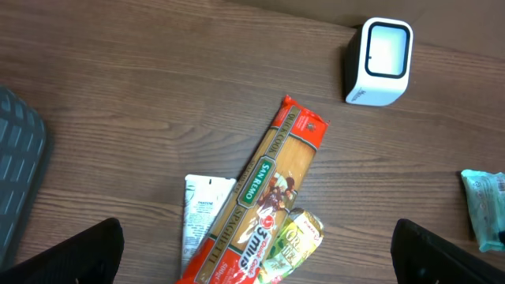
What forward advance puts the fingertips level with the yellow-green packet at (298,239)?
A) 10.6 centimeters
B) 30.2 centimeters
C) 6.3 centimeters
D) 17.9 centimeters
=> D
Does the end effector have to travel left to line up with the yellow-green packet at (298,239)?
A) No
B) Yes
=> A
